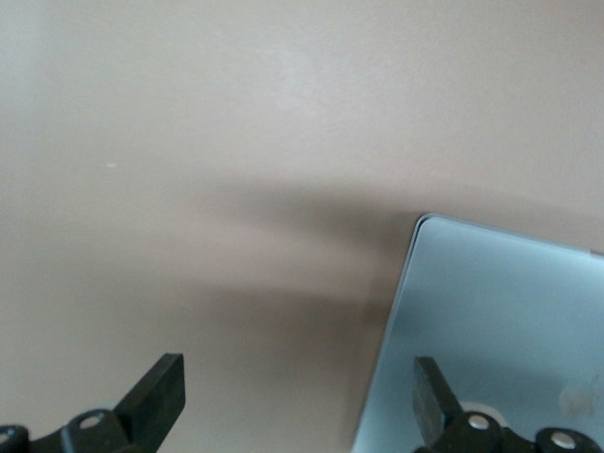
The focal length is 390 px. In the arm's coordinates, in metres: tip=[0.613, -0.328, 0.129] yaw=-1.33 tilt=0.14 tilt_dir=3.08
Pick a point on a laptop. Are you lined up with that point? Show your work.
Laptop: at (530, 322)
Where the gripper would land: (318, 260)
Gap right in the image: about 0.159 m
Gap up in the image: about -0.048 m
Image right, in the arm's axes = (cos(yaw), sin(yaw)) = (cos(-1.33), sin(-1.33)) = (0.238, -0.971)
Image up, in the arm's axes = (-sin(yaw), cos(yaw)) = (0.971, 0.238)
Move = gap right * image right + gap up * image up = 0.159 * (0.238, -0.971) + (-0.048) * (0.971, 0.238) = (-0.009, -0.166) m
New position = tip + move = (0.613, -0.328) + (-0.009, -0.166) = (0.604, -0.494) m
Distance to move = sqrt((-0.009)^2 + (-0.166)^2) = 0.166 m
Lined up (within 0.02 m)? 0.166 >= 0.02, so no
